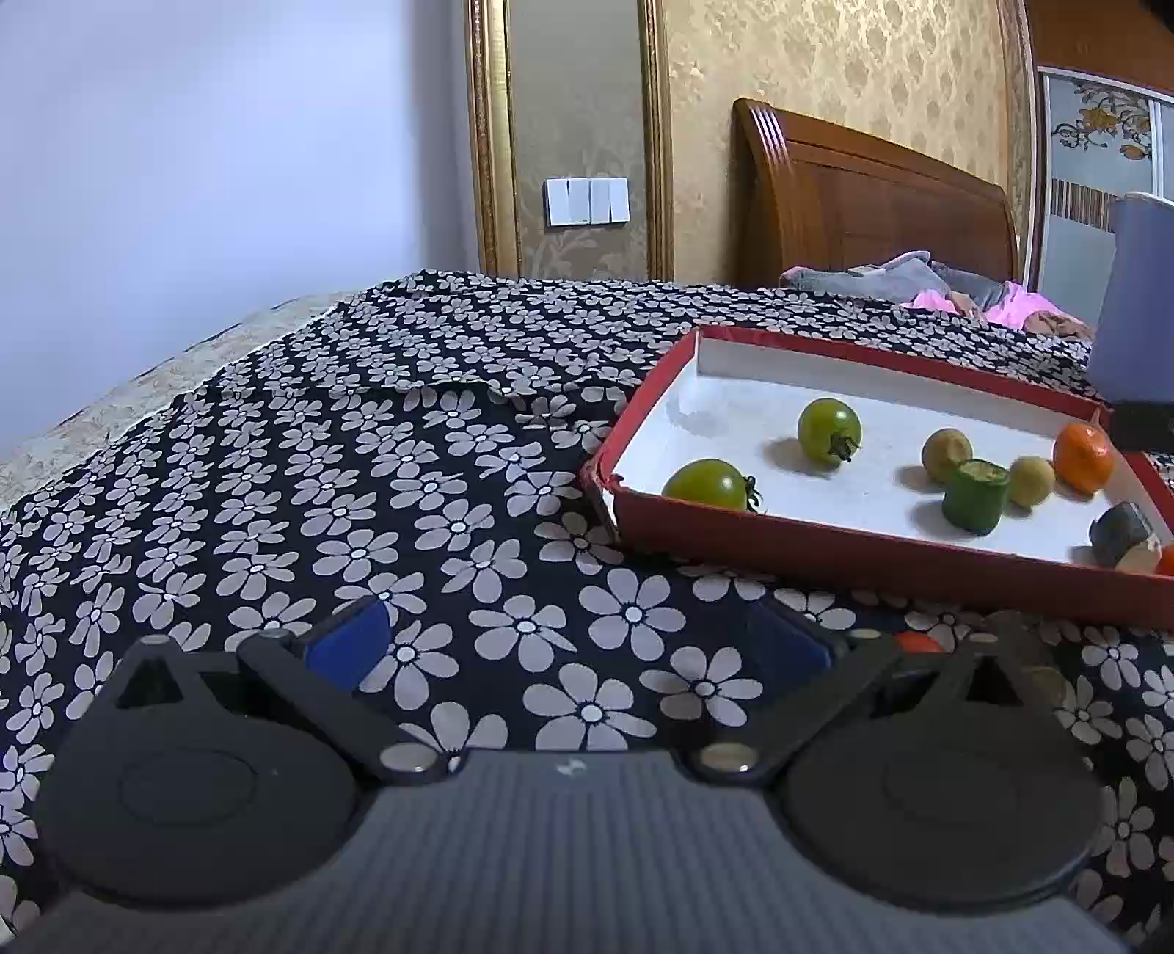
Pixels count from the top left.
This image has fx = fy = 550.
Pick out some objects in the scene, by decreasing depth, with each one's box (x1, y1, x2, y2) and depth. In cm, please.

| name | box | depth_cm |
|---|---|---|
| wooden headboard | [734, 99, 1019, 288] | 112.2 |
| white light switch | [608, 178, 630, 223] | 97.5 |
| white light switch | [589, 178, 613, 225] | 93.4 |
| white light switch | [569, 178, 591, 225] | 91.7 |
| white light switch | [545, 178, 572, 227] | 90.1 |
| green tomato | [798, 398, 862, 466] | 24.7 |
| small brown fruit | [922, 429, 974, 484] | 22.6 |
| red and white box | [582, 326, 1174, 629] | 22.0 |
| green tomato | [662, 459, 760, 511] | 20.3 |
| small brown fruit | [1009, 456, 1056, 509] | 20.0 |
| green cucumber piece | [943, 459, 1010, 535] | 19.5 |

